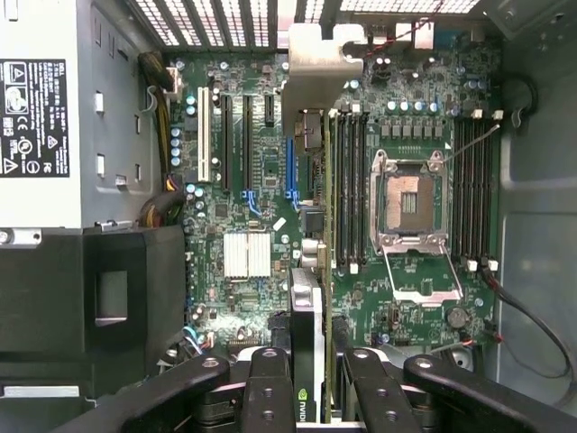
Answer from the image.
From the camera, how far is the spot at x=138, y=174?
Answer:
About 28.4cm.
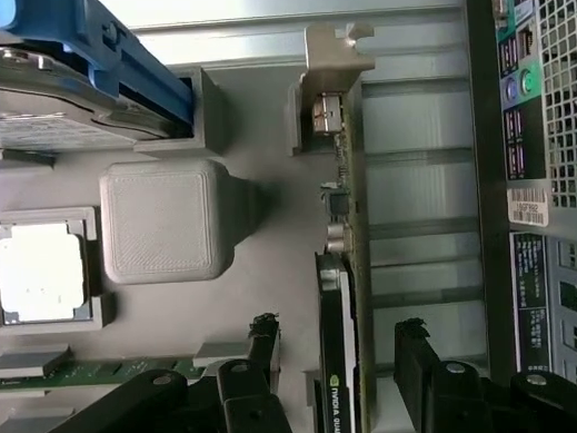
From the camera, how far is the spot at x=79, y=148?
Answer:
About 22.1cm.
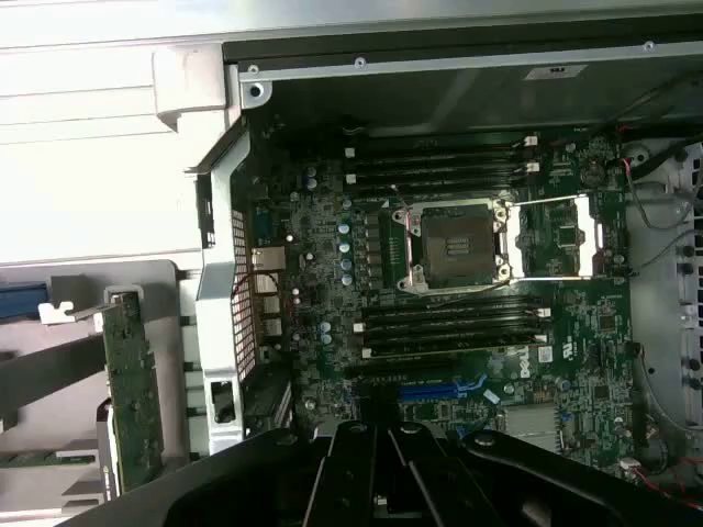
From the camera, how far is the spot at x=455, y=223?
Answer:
About 35.1cm.
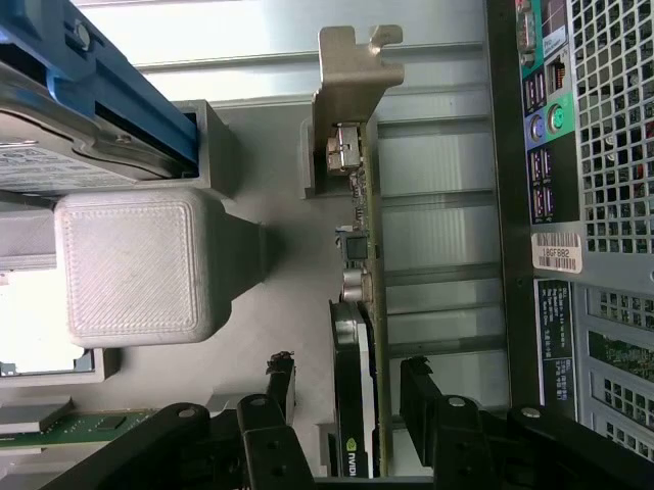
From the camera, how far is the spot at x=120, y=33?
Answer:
About 21.3cm.
